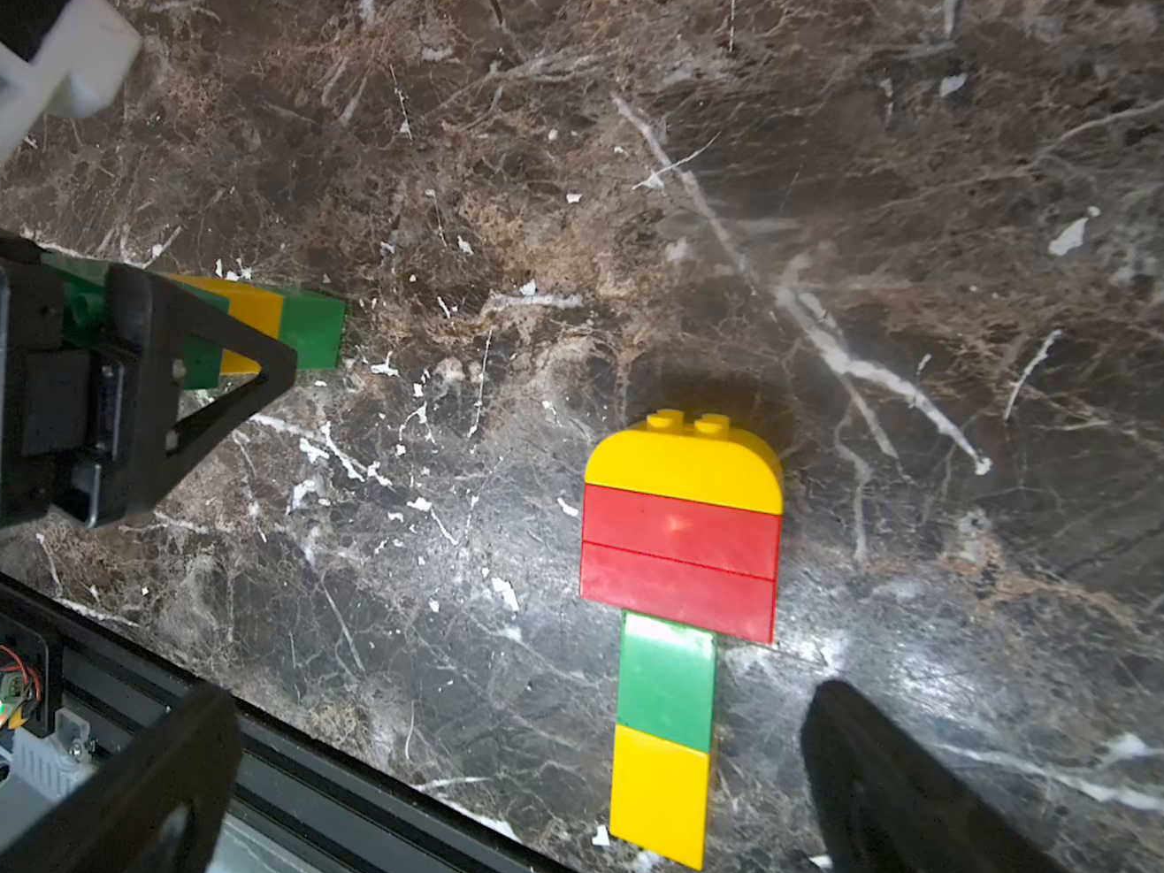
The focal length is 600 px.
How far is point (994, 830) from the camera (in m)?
0.06
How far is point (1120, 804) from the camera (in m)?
0.17
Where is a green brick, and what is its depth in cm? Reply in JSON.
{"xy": [668, 657], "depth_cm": 19.8}
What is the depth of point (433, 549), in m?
0.28
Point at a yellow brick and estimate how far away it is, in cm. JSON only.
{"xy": [662, 775], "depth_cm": 20.1}
